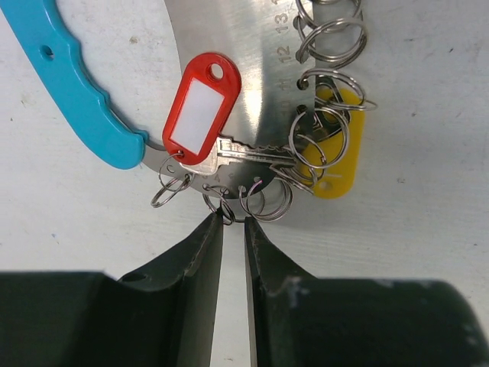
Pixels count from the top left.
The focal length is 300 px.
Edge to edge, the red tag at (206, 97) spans 0.9 inches.
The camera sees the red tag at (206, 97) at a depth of 4.7 inches.
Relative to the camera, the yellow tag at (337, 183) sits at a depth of 5.2 inches.
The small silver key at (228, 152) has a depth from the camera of 5.1 inches.
